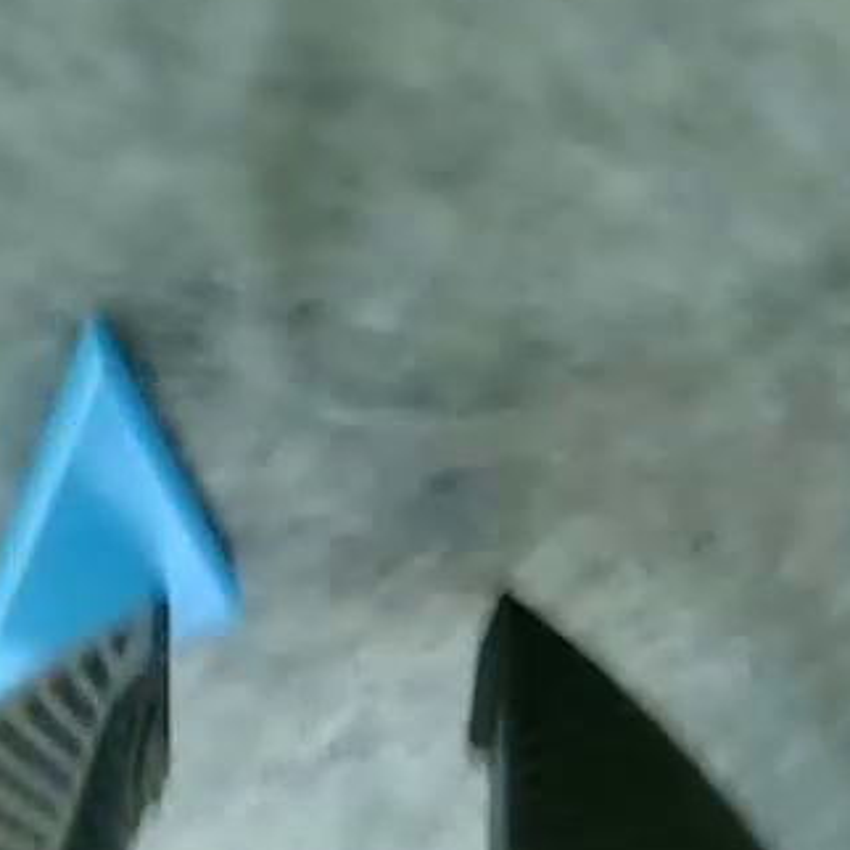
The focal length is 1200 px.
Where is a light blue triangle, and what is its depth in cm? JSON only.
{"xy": [88, 526], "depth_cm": 10.9}
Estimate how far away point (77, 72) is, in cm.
9.5
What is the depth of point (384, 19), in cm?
9.6
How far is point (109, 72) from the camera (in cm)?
9.5
